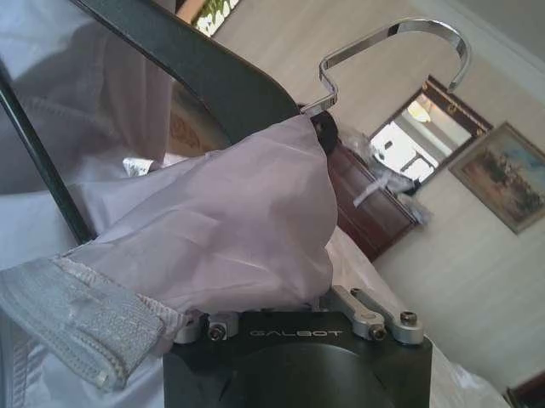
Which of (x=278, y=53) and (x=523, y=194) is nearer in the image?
(x=523, y=194)

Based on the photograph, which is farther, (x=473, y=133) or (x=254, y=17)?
(x=254, y=17)

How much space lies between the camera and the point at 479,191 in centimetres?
303.8

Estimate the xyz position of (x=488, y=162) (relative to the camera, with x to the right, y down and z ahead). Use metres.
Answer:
(1.999, -0.401, 3.005)

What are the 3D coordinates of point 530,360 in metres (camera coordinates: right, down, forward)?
(2.274, 1.340, 2.868)

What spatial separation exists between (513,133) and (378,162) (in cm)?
120.7

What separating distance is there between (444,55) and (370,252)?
2.036 meters

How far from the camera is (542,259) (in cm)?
285.2

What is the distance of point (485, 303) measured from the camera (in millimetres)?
3014

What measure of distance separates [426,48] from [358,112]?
87.1 centimetres

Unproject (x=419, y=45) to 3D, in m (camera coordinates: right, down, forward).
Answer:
(1.491, -1.601, 3.267)

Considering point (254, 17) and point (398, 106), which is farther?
point (254, 17)

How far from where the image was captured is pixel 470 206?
120.96 inches

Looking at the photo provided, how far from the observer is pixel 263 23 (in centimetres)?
396.7

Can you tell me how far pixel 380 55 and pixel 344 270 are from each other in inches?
118.09

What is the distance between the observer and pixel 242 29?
4080 millimetres

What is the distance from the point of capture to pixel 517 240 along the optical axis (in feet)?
9.587

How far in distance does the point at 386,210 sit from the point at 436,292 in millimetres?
1025

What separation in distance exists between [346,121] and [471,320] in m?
2.276

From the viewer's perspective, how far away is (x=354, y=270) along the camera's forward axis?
128.4cm

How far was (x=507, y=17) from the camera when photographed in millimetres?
2696
